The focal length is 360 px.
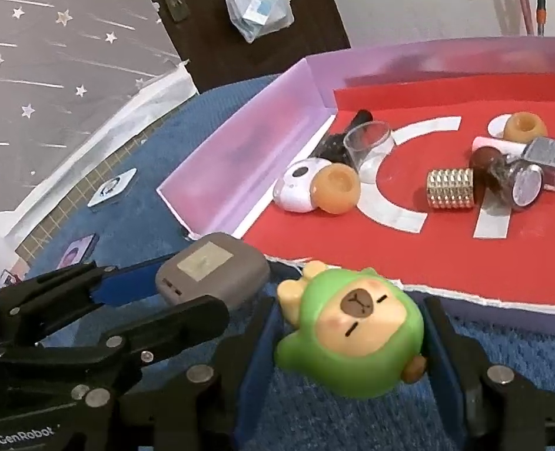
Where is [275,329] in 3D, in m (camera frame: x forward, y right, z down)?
(0.109, -0.001, 0.032)

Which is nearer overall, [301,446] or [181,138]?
[301,446]

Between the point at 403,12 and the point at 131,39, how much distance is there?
3.407ft

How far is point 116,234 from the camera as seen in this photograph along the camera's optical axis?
16.59 inches

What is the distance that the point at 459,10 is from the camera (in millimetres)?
1039

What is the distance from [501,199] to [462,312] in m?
0.096

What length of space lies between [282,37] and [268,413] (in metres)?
1.222

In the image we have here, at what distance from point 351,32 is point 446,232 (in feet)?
4.841

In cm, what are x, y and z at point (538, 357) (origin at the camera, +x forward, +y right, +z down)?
(12.6, 11.6, 6.3)

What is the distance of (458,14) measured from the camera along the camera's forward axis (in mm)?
1051

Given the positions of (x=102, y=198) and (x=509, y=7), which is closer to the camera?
(x=102, y=198)

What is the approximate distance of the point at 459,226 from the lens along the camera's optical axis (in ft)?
0.663

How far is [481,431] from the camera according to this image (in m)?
0.056

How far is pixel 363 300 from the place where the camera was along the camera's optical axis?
3.85 inches

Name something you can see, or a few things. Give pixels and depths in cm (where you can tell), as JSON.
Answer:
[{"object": "mirror lid", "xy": [518, 182]}, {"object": "clear square box", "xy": [551, 159]}, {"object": "grey case", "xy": [212, 271], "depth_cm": 15.8}]

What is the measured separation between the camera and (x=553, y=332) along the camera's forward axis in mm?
123

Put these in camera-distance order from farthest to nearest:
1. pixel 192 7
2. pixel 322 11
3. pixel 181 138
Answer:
1. pixel 322 11
2. pixel 192 7
3. pixel 181 138

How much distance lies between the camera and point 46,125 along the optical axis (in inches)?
24.72
